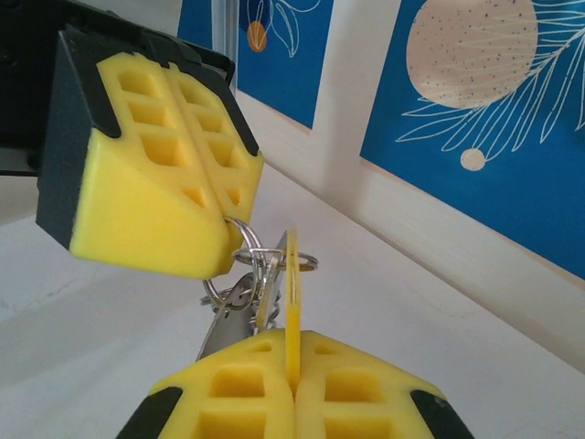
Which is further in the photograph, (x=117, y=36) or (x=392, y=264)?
(x=392, y=264)

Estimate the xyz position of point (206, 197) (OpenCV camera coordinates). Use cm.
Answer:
(-2.1, -0.5, 8.8)

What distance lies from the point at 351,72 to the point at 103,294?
542 mm

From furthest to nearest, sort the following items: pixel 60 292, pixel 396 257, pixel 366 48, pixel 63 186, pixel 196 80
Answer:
pixel 396 257 > pixel 366 48 > pixel 60 292 > pixel 196 80 > pixel 63 186

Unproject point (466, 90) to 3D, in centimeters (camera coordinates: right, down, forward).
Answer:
(25.0, -18.3, 50.6)

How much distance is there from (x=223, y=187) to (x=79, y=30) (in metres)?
0.07

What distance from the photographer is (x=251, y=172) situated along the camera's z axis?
0.353 ft

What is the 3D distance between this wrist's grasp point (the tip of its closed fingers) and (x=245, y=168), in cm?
5.3

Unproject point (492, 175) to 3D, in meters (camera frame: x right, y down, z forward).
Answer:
(0.297, -0.065, 0.526)

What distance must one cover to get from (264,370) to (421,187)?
600mm

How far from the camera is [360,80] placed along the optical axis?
619mm

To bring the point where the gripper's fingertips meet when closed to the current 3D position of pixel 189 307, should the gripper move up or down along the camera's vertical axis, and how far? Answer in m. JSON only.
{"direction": "down", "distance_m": 0.098}

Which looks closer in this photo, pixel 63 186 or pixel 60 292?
pixel 63 186

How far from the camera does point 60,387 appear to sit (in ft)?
1.40

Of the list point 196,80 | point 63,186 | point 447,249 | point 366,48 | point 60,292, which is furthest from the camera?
point 447,249

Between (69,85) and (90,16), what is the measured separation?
1.36 inches

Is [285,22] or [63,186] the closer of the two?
[63,186]

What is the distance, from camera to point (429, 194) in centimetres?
61.3

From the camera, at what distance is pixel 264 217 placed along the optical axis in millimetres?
717

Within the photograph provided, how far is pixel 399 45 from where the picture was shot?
1.796 ft

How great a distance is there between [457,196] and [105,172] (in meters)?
0.58

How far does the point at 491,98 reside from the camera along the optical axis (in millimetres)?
488

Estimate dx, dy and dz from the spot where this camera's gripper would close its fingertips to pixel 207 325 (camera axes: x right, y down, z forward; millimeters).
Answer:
(-120, 118, 422)

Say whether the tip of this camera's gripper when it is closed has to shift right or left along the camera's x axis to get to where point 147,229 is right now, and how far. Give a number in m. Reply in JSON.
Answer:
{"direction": "left", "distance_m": 0.036}

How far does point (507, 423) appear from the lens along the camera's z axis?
1.500 ft

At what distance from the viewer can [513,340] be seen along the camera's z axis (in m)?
0.55

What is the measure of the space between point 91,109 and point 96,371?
18.36 inches
